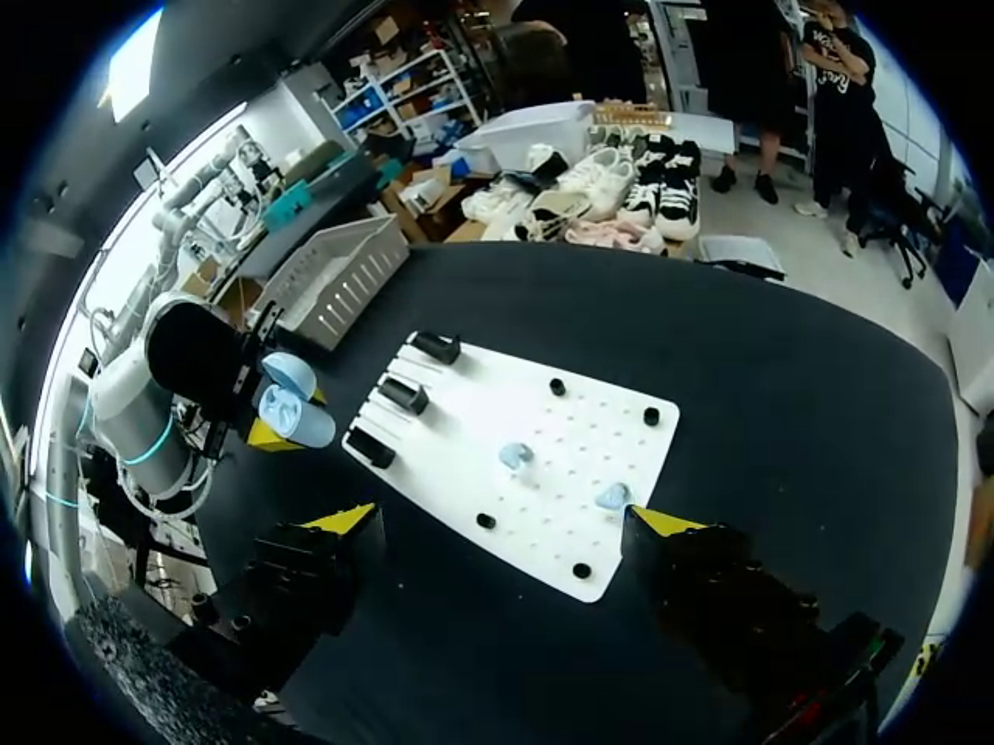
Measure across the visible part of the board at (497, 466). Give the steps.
True size ≈ 15.9 cm
Opposite edges: (463, 536), (548, 367)
Size in pixels = √((548 - 463)² + (536 - 367)²) = 189 px
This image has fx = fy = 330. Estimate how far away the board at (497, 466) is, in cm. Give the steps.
Depth = focal length · true size / size in pixels = 330 · 15.9 / 189 = 27.8 cm
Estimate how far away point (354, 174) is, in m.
1.108
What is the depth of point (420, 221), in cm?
159.8
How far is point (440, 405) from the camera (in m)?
0.307
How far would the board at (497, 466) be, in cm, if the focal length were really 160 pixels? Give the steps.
Depth = focal length · true size / size in pixels = 160 · 15.9 / 189 = 13.5 cm
